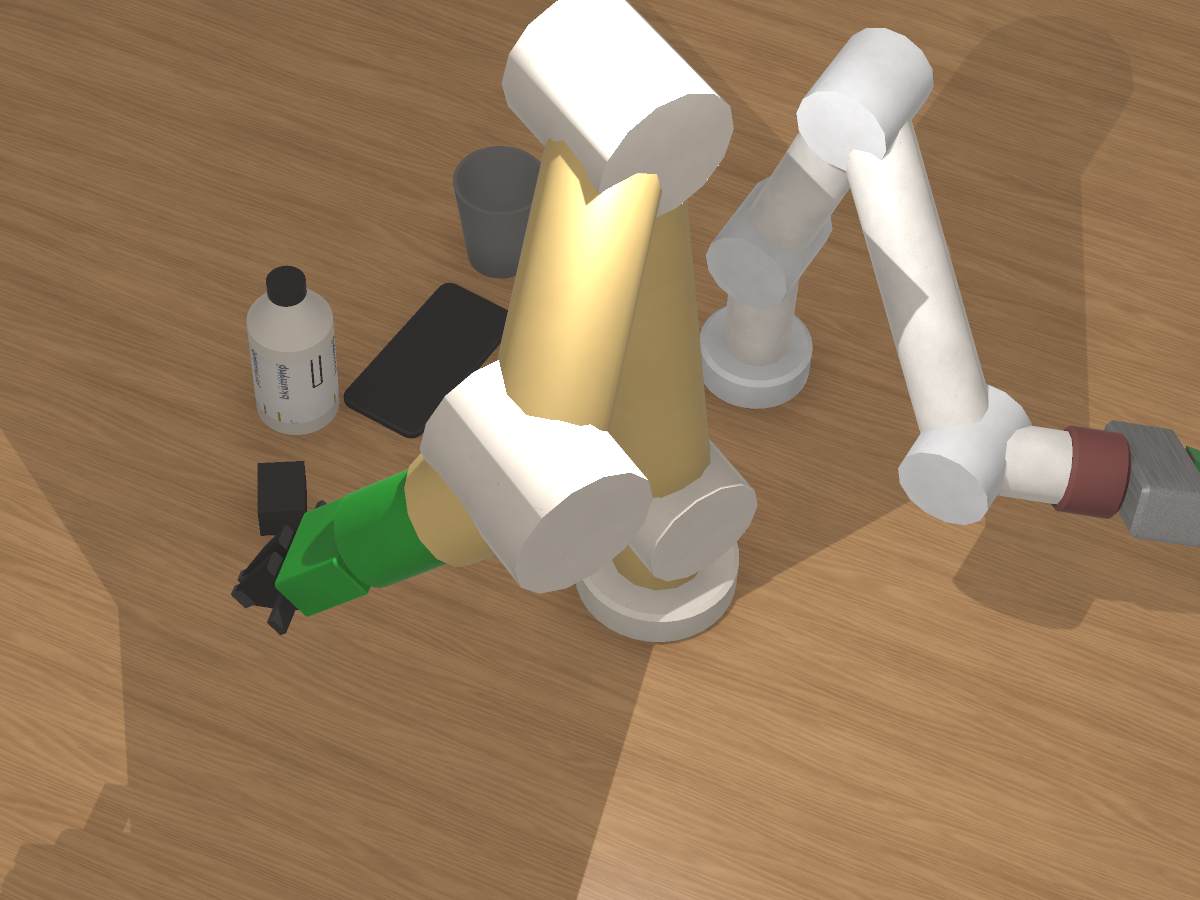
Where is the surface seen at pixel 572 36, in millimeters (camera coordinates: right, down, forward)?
(-16, -236, 1395)

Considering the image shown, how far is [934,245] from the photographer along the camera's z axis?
1.705 meters

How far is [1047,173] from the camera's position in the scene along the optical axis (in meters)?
2.144

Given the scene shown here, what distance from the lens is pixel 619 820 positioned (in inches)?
68.38

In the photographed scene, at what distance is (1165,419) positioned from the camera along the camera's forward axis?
197.9 cm

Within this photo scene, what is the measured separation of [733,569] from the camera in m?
1.832

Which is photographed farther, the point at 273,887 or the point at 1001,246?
the point at 1001,246

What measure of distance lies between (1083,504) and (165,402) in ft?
2.394

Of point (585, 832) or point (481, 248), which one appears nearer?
point (585, 832)

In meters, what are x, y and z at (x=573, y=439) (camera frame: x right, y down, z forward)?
(-0.015, -0.006, 1.370)

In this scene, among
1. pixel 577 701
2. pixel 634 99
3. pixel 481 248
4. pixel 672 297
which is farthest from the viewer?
pixel 481 248

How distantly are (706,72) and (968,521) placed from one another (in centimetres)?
63.8

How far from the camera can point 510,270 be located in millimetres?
2039

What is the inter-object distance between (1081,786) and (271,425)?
26.97 inches

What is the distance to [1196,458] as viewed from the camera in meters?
1.776

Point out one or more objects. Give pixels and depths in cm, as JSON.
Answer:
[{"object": "phone", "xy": [427, 359], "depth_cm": 197.9}, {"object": "cup", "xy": [495, 206], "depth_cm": 205.6}]

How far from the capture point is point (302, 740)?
1768 mm

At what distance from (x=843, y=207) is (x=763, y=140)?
0.103m
